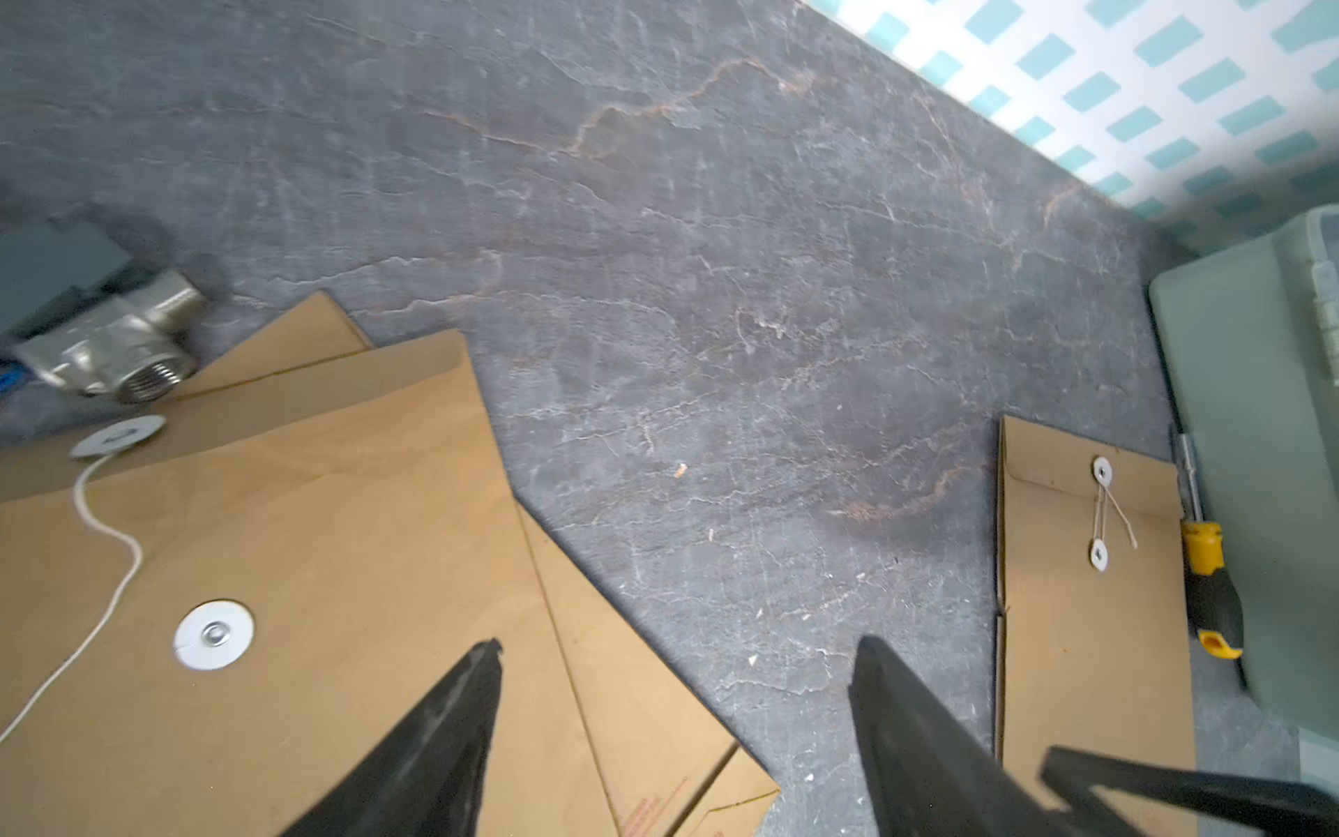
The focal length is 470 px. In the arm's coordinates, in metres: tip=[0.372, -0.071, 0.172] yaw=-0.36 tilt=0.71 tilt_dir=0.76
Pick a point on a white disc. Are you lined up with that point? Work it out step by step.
White disc: pixel (216, 632)
Where the gripper would land if lowered vertically: (569, 562)
Gap right in the picture ≈ -0.138 m
Gap up in the picture ≈ -0.019 m
Picture right, in the arm's axes = (cos(yaw), sin(yaw)) = (cos(-0.36), sin(-0.36)) = (0.936, -0.352)
Picture up, in the arm's axes = (-sin(yaw), cos(yaw)) = (0.352, 0.936)
Move = gap right × picture right + gap up × picture up = -0.138 × (0.936, -0.352) + (-0.019) × (0.352, 0.936) = (-0.136, 0.031) m
Target = tip + move = (0.372, -0.071) + (-0.136, 0.031) = (0.236, -0.040) m
Length of the move = √((-0.136)² + 0.031²) = 0.139 m
Lined up (within 0.02 m)? 0.139 ≥ 0.02, so no
